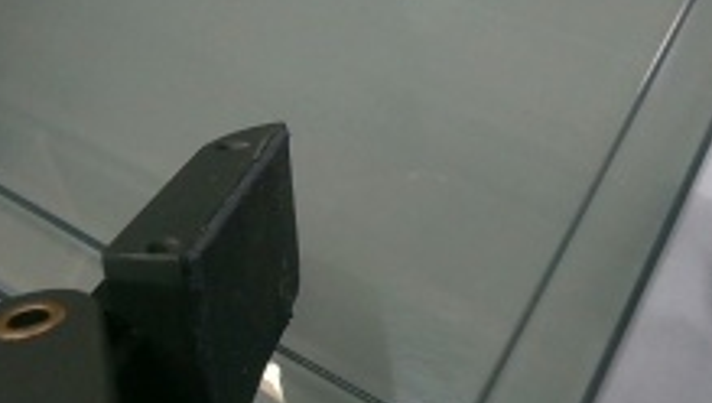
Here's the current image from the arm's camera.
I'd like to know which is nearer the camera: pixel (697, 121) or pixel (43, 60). pixel (697, 121)
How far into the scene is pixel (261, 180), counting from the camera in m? 0.089
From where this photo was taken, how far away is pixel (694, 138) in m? 0.114
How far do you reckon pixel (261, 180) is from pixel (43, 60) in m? 0.107
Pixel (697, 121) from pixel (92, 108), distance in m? 0.123
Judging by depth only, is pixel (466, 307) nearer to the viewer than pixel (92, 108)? yep
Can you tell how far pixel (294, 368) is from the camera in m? 0.113
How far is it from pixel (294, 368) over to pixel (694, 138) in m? 0.077
